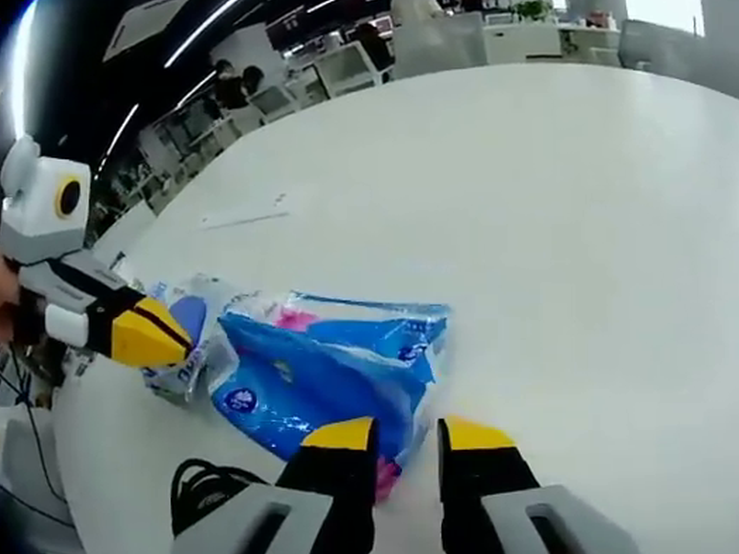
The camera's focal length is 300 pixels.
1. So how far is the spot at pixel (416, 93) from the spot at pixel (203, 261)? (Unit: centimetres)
Approx. 49.6 centimetres
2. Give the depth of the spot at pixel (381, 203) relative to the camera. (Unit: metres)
Approx. 0.269 metres
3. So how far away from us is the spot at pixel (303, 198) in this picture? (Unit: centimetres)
Approx. 34.1 centimetres
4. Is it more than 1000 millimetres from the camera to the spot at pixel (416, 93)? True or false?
False
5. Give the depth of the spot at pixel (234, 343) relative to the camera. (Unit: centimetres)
Approx. 16.7 centimetres
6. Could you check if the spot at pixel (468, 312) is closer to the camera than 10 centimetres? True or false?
False
